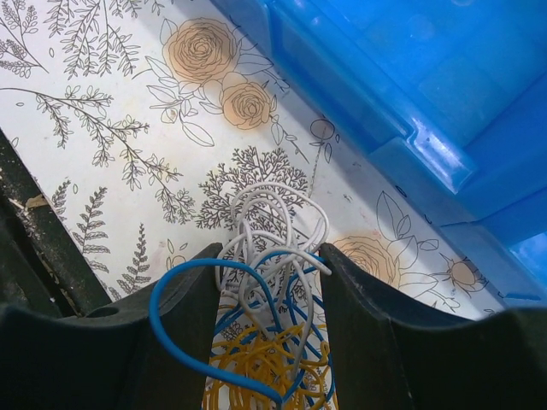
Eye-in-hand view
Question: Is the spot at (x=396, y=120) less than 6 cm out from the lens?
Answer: Nope

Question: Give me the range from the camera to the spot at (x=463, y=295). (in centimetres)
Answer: ~16.7 cm

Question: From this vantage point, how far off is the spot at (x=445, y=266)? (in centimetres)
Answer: ~16.9 cm

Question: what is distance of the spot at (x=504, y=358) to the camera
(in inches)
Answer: ~1.4 in

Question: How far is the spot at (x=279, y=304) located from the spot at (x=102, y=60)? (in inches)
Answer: ~6.4 in

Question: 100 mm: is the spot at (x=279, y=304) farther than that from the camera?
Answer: Yep

